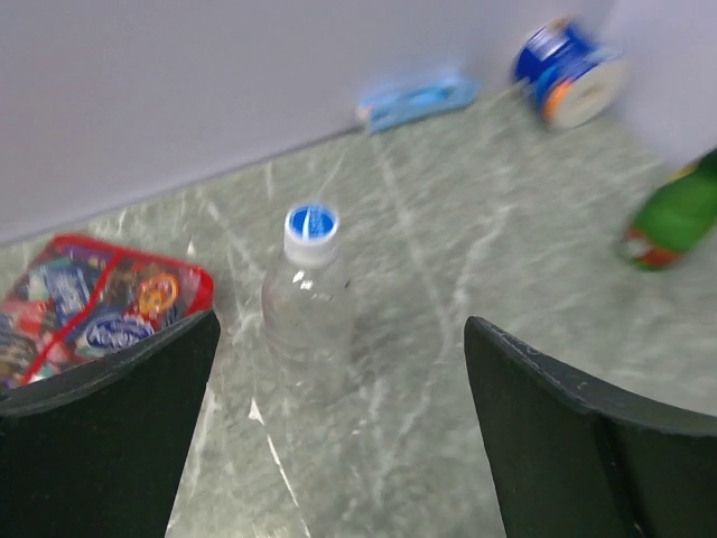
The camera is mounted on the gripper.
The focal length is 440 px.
To wedge a folded napkin into the gap between the green bottle at x=678, y=215 and the blue-and-white cap at x=312, y=223, which side of the blue-and-white cap at x=312, y=223 should it go against, from the camera's view: right or left? -> Right.
If the frame were rotated by two half-turns, where would the blue-and-white cap at x=312, y=223 sit relative to the red snack packet at x=91, y=297, right or left? -> Right.
Would the green bottle at x=678, y=215 need a longer hook than the blue-and-white cap at x=312, y=223 to pull it in to the camera? -> Yes.
A person faces the camera. To push the green bottle at x=678, y=215 toward the red snack packet at x=91, y=297, which way should they slide it, their left or right? -> Right.
If you spun the picture half a turn, which of the red snack packet at x=91, y=297 or the green bottle at x=678, y=215 would sit higher in the frame? -> The red snack packet.
